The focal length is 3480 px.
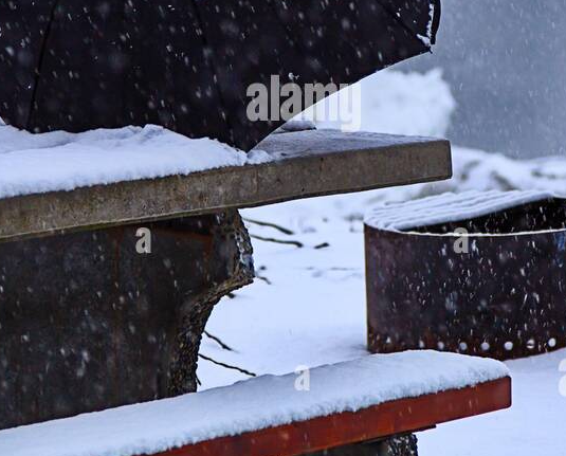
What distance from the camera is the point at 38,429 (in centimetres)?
634

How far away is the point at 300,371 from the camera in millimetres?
6828

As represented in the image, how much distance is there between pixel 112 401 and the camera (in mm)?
7852

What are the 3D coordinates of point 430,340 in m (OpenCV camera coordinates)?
(0.49, 0.38, 11.70)

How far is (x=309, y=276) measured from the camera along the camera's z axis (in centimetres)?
1522

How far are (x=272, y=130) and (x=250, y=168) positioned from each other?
119 mm

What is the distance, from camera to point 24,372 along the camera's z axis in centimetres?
799

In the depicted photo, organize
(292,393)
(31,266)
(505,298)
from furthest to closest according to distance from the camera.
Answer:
(505,298)
(31,266)
(292,393)

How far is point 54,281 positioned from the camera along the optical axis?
7871 millimetres

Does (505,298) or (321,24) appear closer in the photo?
(321,24)

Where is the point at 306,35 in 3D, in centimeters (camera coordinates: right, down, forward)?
(5, -37, 677)

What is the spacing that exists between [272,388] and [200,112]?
0.57 meters

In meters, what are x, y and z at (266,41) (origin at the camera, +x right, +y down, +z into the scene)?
(-0.03, -0.36, 6.72)

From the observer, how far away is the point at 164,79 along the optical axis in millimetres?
6876

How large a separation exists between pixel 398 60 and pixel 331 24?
11.1 inches

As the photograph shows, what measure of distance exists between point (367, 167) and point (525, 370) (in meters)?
4.40

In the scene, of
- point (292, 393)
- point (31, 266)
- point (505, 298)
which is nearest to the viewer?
point (292, 393)

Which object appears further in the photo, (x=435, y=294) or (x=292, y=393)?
(x=435, y=294)

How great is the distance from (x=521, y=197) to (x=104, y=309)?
5.24 meters

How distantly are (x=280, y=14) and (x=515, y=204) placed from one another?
6.16 metres

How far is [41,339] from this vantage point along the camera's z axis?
313 inches

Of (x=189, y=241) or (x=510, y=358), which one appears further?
(x=510, y=358)

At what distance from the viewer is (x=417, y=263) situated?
38.4ft
